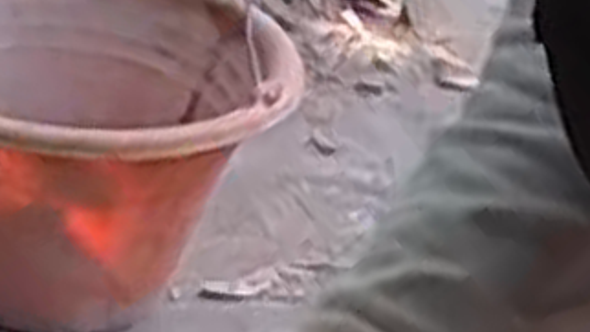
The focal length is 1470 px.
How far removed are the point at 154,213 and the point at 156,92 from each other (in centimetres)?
14.9

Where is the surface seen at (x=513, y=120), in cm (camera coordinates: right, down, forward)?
(5.8, -1.2, 40.3)

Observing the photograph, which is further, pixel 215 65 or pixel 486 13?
pixel 486 13

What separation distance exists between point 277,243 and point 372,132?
182 millimetres

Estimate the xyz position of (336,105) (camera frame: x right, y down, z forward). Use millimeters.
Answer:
(32, -48, 1172)

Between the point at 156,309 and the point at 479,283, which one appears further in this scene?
the point at 156,309

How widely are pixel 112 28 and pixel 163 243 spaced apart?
7.85 inches

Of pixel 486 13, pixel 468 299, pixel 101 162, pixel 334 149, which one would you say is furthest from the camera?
pixel 486 13

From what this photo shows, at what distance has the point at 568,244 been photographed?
395 millimetres

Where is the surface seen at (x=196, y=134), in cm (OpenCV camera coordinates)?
(-5.0, -1.6, 75.5)

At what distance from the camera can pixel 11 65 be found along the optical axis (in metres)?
0.933

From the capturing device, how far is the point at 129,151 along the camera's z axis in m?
0.729

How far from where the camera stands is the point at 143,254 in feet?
2.724

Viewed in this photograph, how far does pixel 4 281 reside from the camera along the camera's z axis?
0.830 meters

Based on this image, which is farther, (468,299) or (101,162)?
(101,162)

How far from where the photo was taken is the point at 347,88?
3.948 ft

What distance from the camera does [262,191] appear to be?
1049 mm

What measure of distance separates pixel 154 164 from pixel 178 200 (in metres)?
0.074

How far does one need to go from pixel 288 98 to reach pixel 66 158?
14.8 cm

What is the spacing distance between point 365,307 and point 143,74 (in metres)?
0.570

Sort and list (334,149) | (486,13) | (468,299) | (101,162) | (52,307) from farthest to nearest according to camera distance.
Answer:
(486,13) → (334,149) → (52,307) → (101,162) → (468,299)

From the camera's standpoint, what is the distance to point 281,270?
939mm

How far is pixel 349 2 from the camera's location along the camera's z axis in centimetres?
131.6
